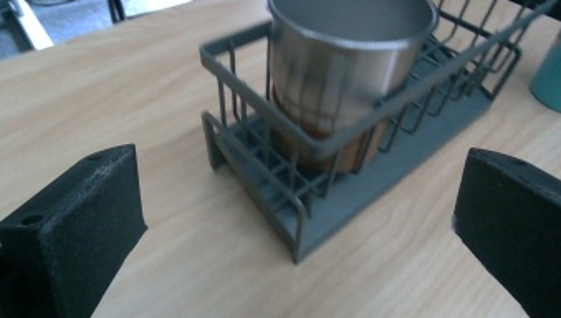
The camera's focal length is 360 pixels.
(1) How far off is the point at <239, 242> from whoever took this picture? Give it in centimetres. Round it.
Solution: about 23 centimetres
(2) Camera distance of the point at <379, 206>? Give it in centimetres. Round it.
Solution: about 25 centimetres
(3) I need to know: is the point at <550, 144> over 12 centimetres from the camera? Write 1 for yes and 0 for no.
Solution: 1
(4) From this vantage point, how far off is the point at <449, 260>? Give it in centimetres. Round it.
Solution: about 23 centimetres
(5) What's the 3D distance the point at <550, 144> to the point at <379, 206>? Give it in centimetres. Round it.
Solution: about 17 centimetres
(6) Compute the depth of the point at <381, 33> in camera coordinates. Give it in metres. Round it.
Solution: about 0.20 metres
